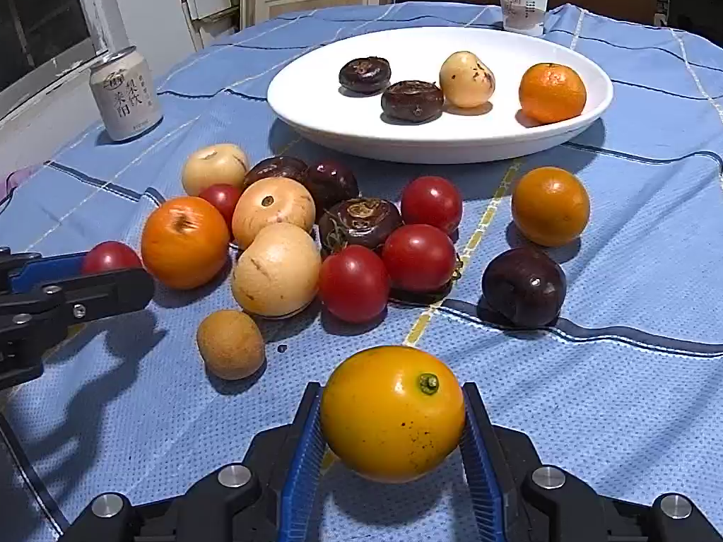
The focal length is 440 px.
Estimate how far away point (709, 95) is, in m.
0.33
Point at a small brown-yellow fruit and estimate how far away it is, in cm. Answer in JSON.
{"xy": [232, 347], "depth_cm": 15.0}
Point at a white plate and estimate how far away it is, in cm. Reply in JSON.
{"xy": [306, 95], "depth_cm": 31.6}
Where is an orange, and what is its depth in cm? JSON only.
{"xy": [553, 95], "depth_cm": 24.6}
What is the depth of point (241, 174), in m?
0.24
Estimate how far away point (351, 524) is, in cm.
12.0
